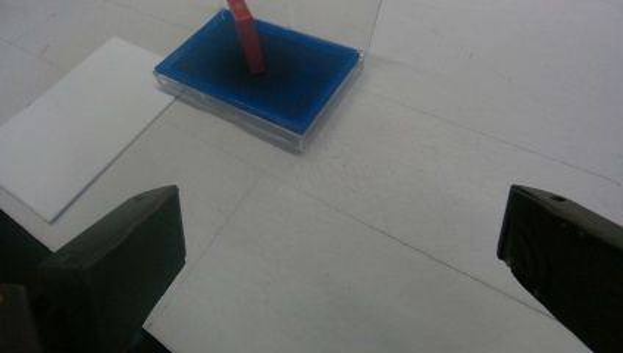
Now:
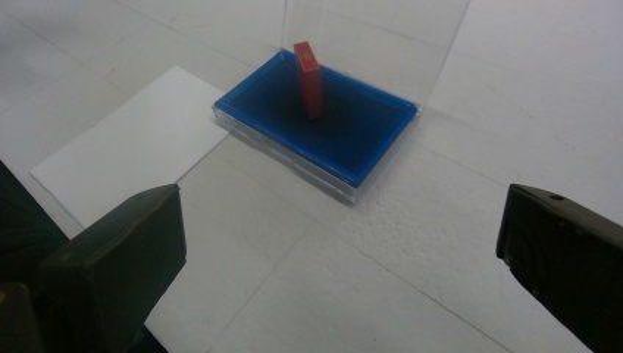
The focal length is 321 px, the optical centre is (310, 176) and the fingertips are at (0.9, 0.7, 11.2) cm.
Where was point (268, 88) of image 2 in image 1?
[209, 49]
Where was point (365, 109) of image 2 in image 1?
[307, 60]
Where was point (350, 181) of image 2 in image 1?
[296, 130]
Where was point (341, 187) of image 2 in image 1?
[288, 137]
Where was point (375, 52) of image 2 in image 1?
[315, 3]
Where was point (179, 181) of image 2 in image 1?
[126, 150]
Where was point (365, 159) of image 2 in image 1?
[309, 107]
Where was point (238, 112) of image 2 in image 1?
[180, 74]
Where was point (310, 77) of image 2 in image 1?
[244, 27]
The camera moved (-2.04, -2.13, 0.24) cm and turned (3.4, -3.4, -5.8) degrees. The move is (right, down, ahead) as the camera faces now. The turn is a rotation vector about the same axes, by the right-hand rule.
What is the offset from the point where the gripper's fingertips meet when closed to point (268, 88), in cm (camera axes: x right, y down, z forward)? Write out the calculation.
Match in image 1: (209, 49)
Lens distortion: small
Without the rotation = (209, 49) rotated by (-3.4, 3.4, 5.8) degrees = (243, 64)
Parallax in x = 243 - 268 = -25 px
Pixels from centre = 243 - 310 = -67 px
Depth = (focal length · move right - pixels from centre · move ahead) / parallax = (321 · (-2.04) - (-67) · 0.24) / (-25) = (-654.84 - (-16.08)) / (-25) = -638.76 / (-25) = 25.6 cm
Right of the camera = (x - centre x) · depth / focal length = (268 - 310) · 25.6 / 321 = -3.3 cm
Down from the camera = (y - centre y) · depth / focal length = (88 - 176) · 25.6 / 321 = -7.0 cm
From the fingertips = (right, down, depth) - fingertips = (-3.3, -7.0, 25.6) - (0.9, 0.7, 11.2) = (-4.2, -7.7, 14.4) cm
Between the fingers? no
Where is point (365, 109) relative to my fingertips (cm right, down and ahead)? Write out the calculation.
Match in image 1: (307, 60)
Lens distortion: small
Without the rotation = (307, 60) rotated by (-3.4, 3.4, 5.8) degrees = (337, 82)
Parallax in x = 337 - 365 = -28 px
Pixels from centre = 337 - 310 = 27 px
Depth = (focal length · move right - pixels from centre · move ahead) / parallax = (321 · (-2.04) - 27 · 0.24) / (-28) = (-654.84 - 6.48) / (-28) = -661.32 / (-28) = 23.6 cm
Right of the camera = (x - centre x) · depth / focal length = (365 - 310) · 23.6 / 321 = 4.0 cm
Down from the camera = (y - centre y) · depth / focal length = (109 - 176) · 23.6 / 321 = -4.9 cm
From the fingertips = (right, down, depth) - fingertips = (4.0, -4.9, 23.6) - (0.9, 0.7, 11.2) = (3.1, -5.6, 12.4) cm
Between the fingers? no
